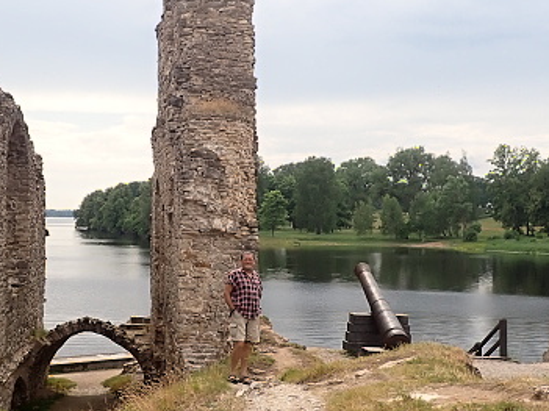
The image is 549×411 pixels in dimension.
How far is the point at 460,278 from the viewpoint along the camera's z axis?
5164 centimetres

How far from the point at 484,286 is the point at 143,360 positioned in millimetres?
34905

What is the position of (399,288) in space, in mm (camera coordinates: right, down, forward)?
(7287, 4959, 47314)

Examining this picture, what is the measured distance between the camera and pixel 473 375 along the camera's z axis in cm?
913

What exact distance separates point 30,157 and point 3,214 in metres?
2.40

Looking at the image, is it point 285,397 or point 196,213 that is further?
point 196,213

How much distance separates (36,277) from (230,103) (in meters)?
7.14

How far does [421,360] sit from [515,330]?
24.5m

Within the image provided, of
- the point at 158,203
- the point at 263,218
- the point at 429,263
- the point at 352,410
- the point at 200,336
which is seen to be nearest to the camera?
the point at 352,410

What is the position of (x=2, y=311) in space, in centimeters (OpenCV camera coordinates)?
(-513, 202, 1381)

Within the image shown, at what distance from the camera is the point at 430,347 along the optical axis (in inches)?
434

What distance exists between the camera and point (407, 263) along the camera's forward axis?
61.5 metres

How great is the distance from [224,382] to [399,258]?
57009 millimetres

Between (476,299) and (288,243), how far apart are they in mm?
37448

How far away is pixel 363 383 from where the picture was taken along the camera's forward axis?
875 centimetres

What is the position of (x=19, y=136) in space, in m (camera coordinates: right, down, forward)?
(-5.09, -1.38, 14.67)

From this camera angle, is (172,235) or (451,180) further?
(451,180)

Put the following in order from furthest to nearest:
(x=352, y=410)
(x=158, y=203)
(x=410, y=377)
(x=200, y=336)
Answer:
(x=158, y=203) > (x=200, y=336) > (x=410, y=377) > (x=352, y=410)

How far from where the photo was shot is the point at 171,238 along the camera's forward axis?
1367cm

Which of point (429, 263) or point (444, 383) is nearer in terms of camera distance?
point (444, 383)

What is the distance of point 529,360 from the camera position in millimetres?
26566

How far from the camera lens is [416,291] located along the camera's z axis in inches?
1801

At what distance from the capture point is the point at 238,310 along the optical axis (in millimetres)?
9442
